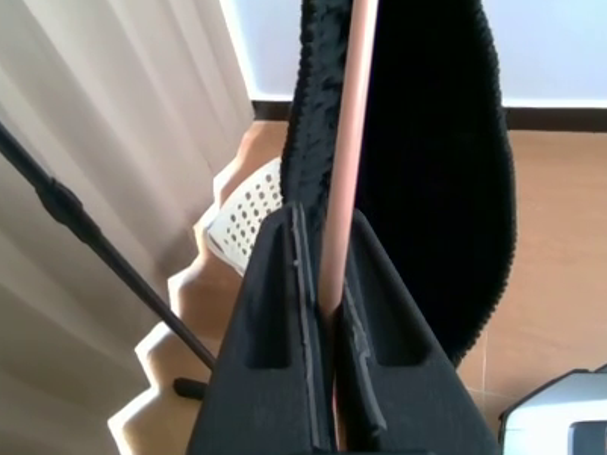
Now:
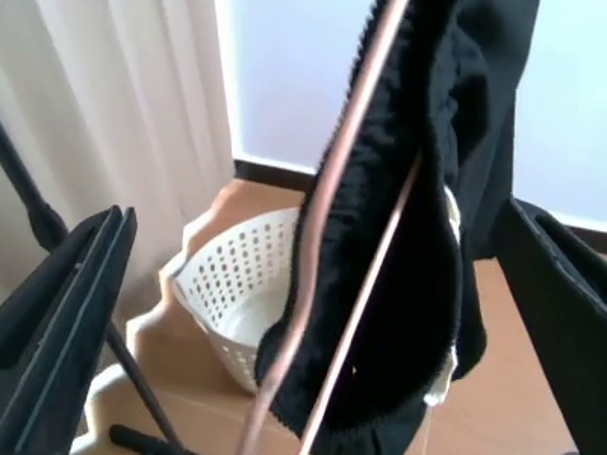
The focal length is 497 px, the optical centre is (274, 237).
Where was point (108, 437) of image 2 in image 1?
[173, 391]
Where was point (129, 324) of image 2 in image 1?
[170, 282]
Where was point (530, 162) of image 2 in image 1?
[568, 45]
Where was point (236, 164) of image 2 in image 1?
[254, 104]
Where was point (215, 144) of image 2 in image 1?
[228, 86]
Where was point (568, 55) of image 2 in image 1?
out of view
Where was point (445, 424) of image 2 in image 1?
[504, 335]
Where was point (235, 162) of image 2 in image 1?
[253, 103]
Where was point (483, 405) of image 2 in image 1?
[541, 312]
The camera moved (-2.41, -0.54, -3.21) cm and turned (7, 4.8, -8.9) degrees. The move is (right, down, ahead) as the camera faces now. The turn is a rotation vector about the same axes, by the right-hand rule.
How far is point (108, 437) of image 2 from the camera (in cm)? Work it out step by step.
In image 1: (173, 391)
Lens distortion: small
With the camera's turn undone = (173, 391) rotated by (-7, -4.8, 8.9) degrees = (94, 442)
Disparity in x = 94 − 108 = -14 px
Pixels from centre = 94 − 274 = -180 px
Depth = (focal length × move right − pixels from centre × move ahead) ÷ disparity = (497 × (-2.41) − (-180) × (-3.21)) ÷ (-14) = (-1197.77 − 577.8) ÷ (-14) = -1775.57 ÷ (-14) = 126.8 cm
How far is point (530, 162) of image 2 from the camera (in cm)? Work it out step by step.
In image 1: (568, 45)
Lens distortion: small
With the camera's turn undone = (568, 45) rotated by (-7, -4.8, 8.9) degrees = (525, 159)
Disparity in x = 525 − 530 = -5 px, too small to triangulate
Depth ≈ 139.0 cm
